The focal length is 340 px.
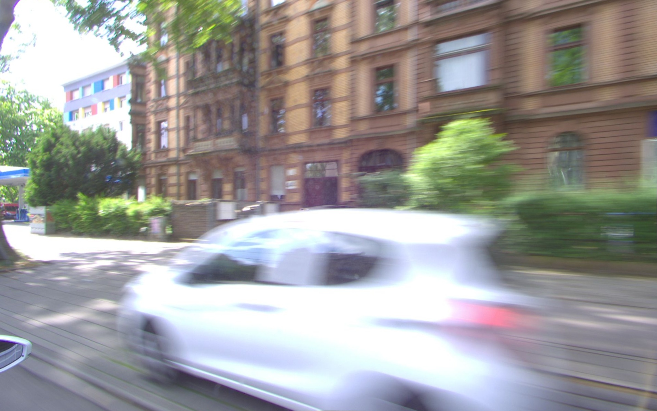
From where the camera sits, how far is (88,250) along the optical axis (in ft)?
36.7

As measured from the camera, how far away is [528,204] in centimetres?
778

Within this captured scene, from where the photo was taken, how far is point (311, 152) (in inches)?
699

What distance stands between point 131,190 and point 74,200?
9.29 ft

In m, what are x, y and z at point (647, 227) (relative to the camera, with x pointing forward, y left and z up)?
(6.80, -6.44, -0.31)

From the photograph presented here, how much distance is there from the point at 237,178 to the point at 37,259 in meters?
12.3

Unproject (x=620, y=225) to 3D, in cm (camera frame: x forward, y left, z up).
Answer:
(707, -614, -28)

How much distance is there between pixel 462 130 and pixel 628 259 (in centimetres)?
498

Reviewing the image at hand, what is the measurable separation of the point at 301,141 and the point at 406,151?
18.9ft

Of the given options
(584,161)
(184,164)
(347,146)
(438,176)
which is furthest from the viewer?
(184,164)

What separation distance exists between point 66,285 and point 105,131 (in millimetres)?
17932

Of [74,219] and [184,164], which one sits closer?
[74,219]

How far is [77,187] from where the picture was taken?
1942 centimetres

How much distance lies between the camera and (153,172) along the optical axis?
2444 centimetres

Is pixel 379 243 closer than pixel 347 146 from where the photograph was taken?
Yes

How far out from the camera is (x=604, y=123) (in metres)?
11.9

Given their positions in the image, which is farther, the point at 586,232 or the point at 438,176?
the point at 438,176

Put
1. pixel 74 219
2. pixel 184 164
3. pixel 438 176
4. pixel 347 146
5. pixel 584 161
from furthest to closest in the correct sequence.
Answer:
pixel 184 164 > pixel 74 219 > pixel 347 146 > pixel 584 161 > pixel 438 176

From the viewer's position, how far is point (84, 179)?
61.6 feet

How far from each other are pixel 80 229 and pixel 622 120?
81.0 ft

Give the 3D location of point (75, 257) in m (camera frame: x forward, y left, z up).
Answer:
(9.69, 7.31, -1.26)

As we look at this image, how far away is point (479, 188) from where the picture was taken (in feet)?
30.0

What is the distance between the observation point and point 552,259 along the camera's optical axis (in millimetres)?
7599
